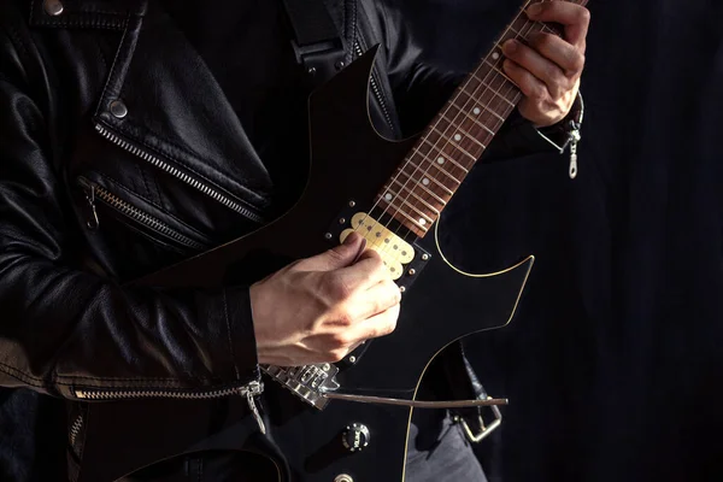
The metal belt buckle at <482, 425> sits 1.25 m from the camera.
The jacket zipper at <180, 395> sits 1.04 m from the camera.
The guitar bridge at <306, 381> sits 1.10 m from the camera.
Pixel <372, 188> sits 1.12 m from the camera.
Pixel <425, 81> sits 1.32 m from the camera.
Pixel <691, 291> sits 1.49 m from the camera.
